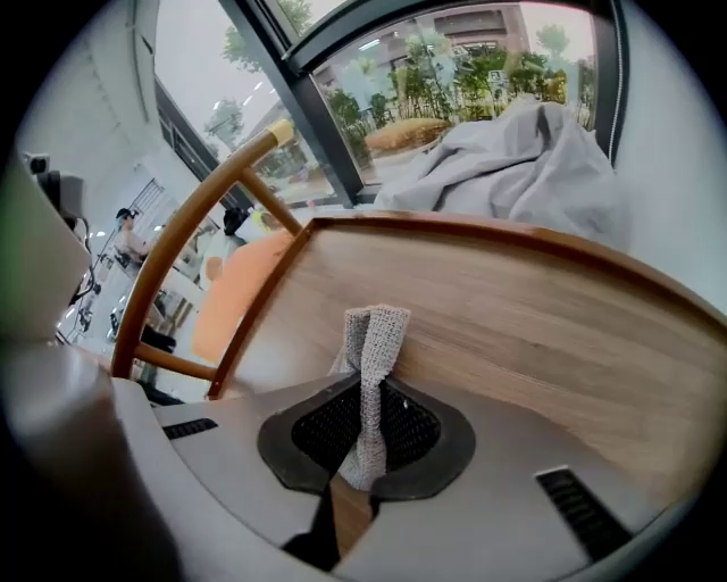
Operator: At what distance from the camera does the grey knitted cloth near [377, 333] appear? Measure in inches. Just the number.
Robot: 3.9
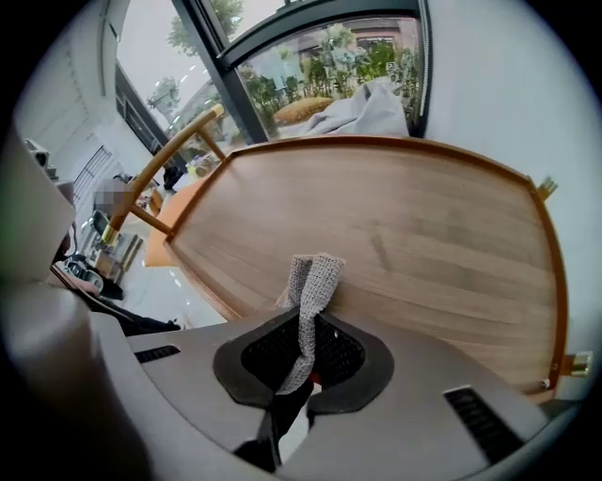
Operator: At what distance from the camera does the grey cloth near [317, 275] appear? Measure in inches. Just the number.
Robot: 3.9
